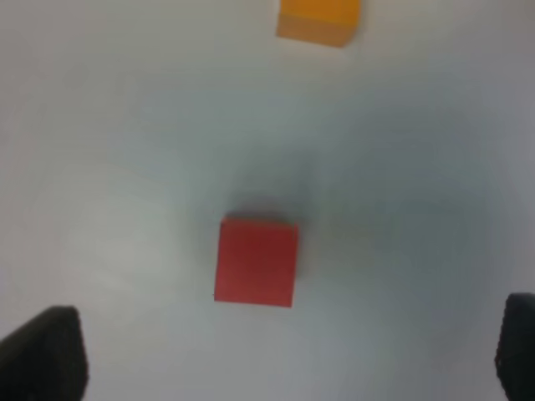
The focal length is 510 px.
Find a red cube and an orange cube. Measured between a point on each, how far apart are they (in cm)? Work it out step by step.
Red cube: at (257, 263), depth ≈ 25.1 cm
Orange cube: at (318, 20), depth ≈ 25.2 cm
Offset in the image plane ≈ 12.4 cm
Depth offset = 25.2 - 25.1 = 0.1 cm
Total distance = sqrt(offset in the image plane^2 + depth offset^2) = sqrt(12.4^2 + 0.1^2) = 12.4 cm
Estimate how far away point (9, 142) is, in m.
0.281
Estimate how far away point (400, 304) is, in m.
0.295
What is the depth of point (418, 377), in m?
0.296
